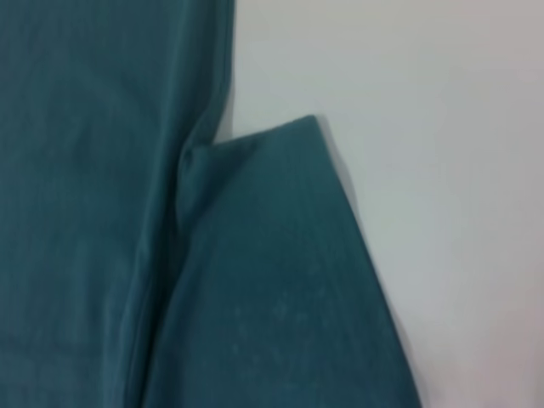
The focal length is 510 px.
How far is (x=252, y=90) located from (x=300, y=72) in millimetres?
30

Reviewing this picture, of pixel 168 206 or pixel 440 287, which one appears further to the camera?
pixel 168 206

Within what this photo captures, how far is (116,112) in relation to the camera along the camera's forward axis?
0.330 metres

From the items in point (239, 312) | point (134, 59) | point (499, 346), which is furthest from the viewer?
point (134, 59)

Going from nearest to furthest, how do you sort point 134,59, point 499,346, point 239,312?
point 499,346 < point 239,312 < point 134,59

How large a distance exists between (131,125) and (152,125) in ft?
0.052

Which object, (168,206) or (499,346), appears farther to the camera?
(168,206)

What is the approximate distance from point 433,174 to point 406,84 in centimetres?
5.4

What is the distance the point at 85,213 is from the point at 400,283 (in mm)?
186

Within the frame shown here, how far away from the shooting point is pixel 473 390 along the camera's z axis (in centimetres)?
21.4

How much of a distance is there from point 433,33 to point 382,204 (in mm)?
99

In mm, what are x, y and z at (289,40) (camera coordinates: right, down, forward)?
(7, -99, 309)

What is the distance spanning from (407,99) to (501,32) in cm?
5.7

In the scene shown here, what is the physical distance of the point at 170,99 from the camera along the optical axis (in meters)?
0.314

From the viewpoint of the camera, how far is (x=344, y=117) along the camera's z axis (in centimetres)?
27.7

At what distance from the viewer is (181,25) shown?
332 millimetres

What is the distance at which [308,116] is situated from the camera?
0.281 meters

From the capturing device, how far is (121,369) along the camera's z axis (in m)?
0.260

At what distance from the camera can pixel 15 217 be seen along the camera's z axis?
1.063ft

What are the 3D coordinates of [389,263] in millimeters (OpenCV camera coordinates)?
(53, 27, 242)

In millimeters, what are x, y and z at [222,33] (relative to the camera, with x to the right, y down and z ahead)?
(-34, -107, 322)

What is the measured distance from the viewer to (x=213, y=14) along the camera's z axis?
1.081 ft

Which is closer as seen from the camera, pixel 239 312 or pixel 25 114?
pixel 239 312
